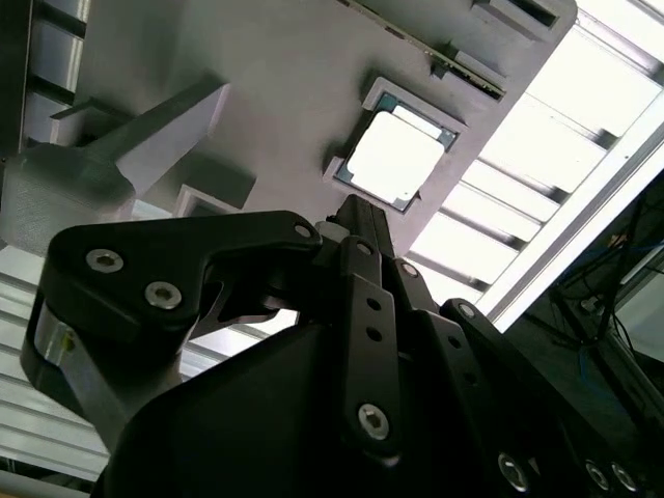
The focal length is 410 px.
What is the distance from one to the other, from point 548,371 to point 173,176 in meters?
1.60

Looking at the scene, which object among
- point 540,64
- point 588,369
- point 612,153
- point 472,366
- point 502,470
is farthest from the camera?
point 588,369

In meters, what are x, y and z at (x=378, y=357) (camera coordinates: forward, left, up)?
(0.077, -0.009, -0.021)

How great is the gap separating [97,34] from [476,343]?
0.23 meters

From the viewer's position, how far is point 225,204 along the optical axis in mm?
217

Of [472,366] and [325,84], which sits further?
[325,84]

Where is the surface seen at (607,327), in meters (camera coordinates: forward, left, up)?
(0.980, -0.667, -0.193)

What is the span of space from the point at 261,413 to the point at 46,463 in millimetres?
512

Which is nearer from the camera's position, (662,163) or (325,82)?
(325,82)

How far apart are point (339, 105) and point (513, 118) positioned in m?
0.10

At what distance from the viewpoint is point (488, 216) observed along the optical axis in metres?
0.27

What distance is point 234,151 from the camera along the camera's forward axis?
24.2cm

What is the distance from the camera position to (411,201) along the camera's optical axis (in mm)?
241

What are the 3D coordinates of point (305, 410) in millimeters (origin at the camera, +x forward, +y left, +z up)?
(68, 4, -27)

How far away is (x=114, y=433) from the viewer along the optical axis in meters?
0.06

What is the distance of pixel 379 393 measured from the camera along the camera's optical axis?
6.9 cm

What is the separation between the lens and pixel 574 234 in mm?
269

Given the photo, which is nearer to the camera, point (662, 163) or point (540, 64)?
point (540, 64)

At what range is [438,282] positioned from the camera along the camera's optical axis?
295 mm

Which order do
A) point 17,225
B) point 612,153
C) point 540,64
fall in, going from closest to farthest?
point 17,225, point 540,64, point 612,153

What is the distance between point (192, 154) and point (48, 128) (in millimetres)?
89

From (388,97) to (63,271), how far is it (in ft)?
0.59

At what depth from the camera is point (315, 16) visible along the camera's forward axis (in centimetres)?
20.4
